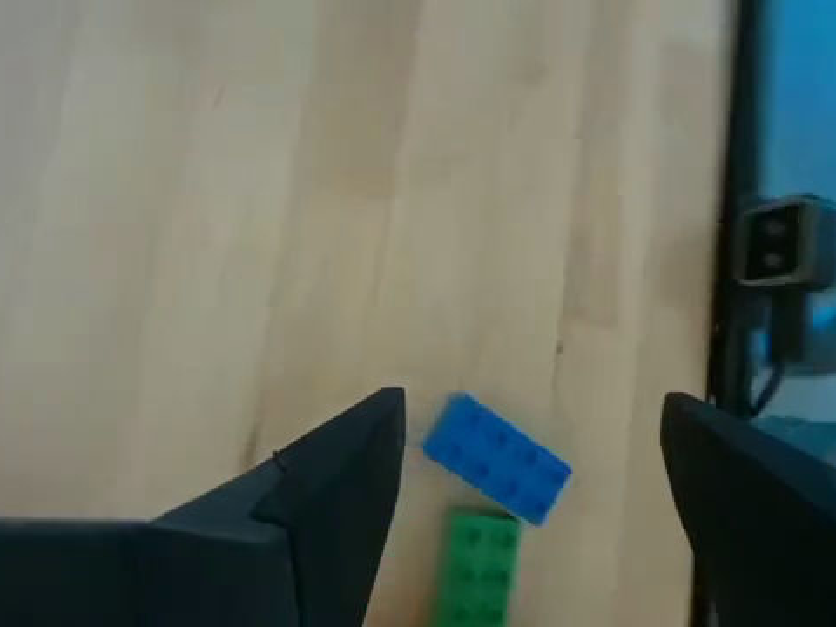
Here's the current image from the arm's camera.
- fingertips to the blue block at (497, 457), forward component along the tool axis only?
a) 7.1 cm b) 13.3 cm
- b
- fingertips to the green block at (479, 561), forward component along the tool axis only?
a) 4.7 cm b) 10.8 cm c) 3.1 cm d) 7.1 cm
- b
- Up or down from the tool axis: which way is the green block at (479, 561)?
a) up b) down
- b
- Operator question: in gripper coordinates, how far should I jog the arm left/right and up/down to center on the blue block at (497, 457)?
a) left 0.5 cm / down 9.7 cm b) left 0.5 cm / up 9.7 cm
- a
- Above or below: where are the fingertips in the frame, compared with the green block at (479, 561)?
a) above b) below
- a
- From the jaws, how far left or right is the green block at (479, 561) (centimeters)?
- Left 1.3 cm
